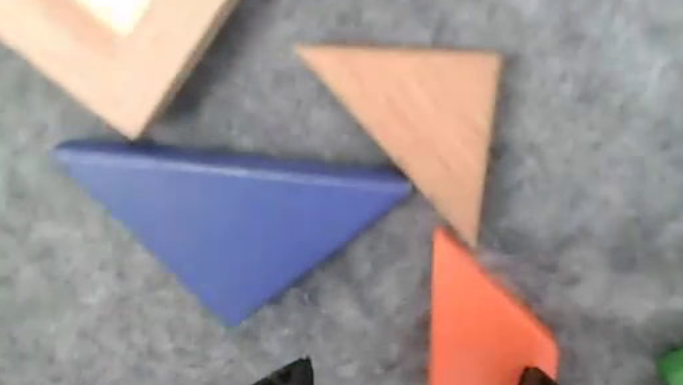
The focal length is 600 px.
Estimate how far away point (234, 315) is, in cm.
12.7
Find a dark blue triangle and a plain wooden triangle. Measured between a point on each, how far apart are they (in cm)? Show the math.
Dark blue triangle: at (233, 217), depth ≈ 11.6 cm
Plain wooden triangle: at (420, 103), depth ≈ 10.3 cm
Offset in the image plane ≈ 3.9 cm
Depth offset = 11.6 − 10.3 = 1.3 cm
Distance = √(offset in the image plane² + depth offset²) = √(3.9² + 1.3²) = 4.1 cm
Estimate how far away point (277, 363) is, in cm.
13.8
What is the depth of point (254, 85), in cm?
11.2
